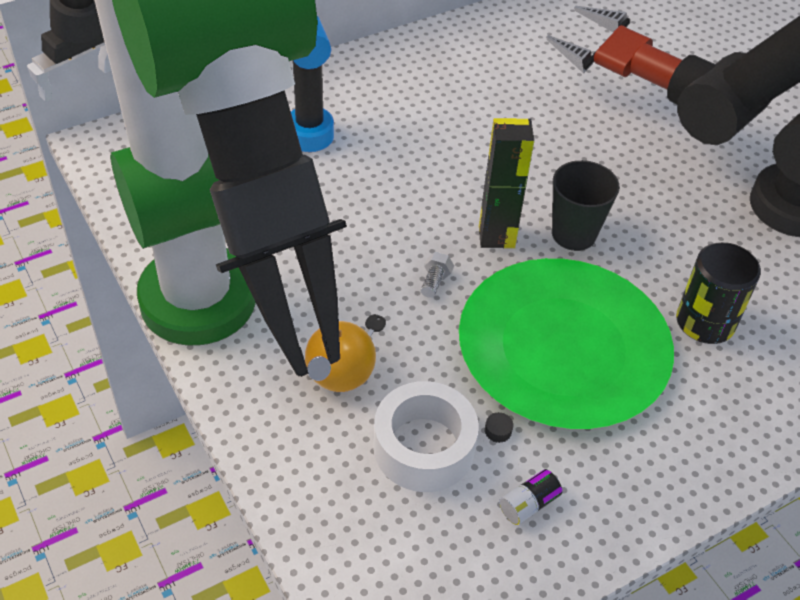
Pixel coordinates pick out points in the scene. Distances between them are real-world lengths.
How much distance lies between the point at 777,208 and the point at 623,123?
267mm

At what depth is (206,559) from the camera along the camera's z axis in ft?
6.30

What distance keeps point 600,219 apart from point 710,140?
210 mm

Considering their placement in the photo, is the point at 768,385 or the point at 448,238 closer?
the point at 768,385

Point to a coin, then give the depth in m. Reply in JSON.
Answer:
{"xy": [319, 368], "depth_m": 0.828}

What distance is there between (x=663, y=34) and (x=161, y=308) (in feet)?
3.08

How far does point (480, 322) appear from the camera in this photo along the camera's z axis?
127.9 cm

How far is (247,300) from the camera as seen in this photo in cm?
126.1

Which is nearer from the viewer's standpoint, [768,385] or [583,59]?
[768,385]

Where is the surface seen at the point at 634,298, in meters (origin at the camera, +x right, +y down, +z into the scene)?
(0.291, -0.002, 1.309)

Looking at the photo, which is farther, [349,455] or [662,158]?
[662,158]

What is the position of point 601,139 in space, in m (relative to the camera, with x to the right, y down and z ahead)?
(0.290, -0.231, 1.522)

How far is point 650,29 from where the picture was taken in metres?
1.70

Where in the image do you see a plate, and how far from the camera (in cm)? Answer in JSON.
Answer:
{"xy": [566, 343], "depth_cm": 127.4}

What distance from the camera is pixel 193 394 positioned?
1211 mm

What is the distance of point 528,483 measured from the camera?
111.8 centimetres

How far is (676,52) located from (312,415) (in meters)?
0.88

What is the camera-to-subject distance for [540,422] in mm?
1182

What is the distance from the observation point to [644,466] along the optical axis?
1172 millimetres
